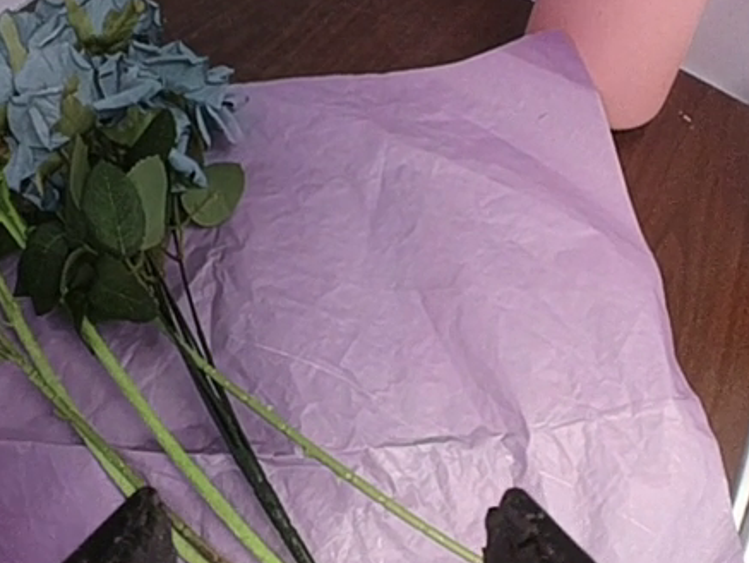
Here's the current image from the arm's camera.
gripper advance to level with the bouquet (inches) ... 8.4
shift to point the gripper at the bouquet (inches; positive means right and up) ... [-5.9, 0.3]
